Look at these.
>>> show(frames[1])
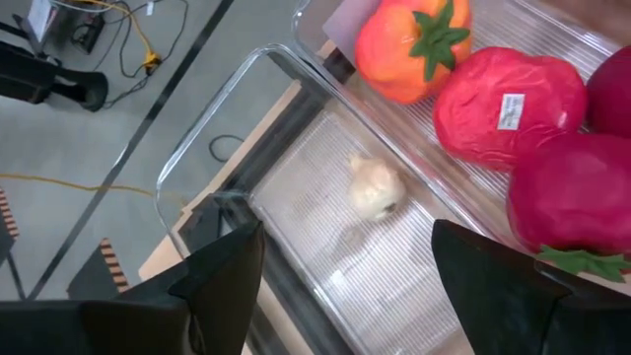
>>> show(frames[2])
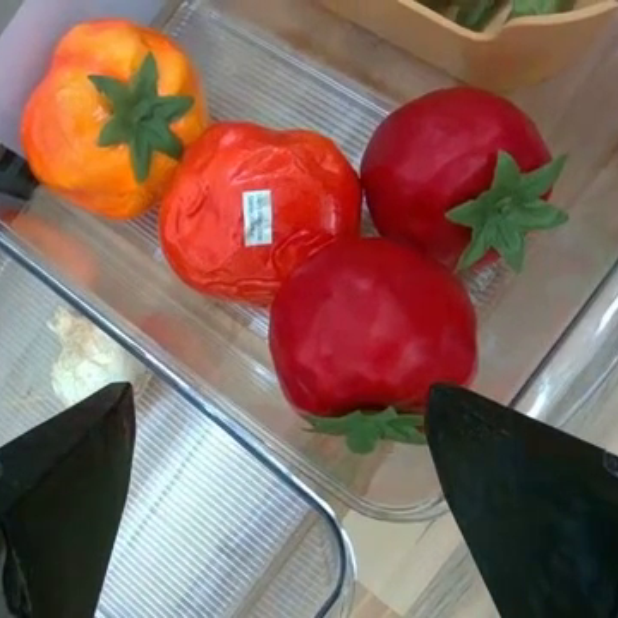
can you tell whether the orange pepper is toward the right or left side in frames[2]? left
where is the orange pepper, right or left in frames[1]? right
